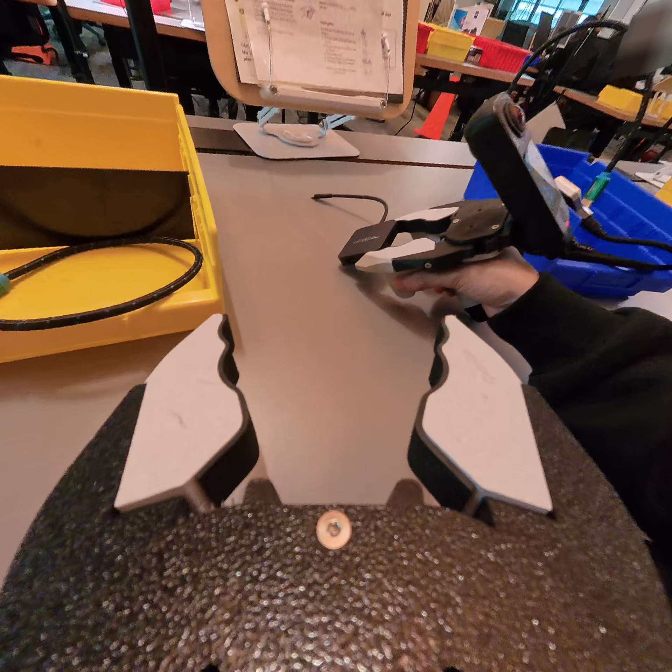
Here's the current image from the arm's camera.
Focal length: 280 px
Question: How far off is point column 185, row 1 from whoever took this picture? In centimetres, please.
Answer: 147.0cm

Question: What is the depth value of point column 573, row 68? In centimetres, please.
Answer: 265.3cm

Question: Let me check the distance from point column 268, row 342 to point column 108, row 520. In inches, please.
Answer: 8.3in

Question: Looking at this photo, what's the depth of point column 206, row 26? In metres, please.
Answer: 0.362m

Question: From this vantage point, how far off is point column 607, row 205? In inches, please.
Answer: 18.6in

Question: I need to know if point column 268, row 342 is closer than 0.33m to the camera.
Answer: yep

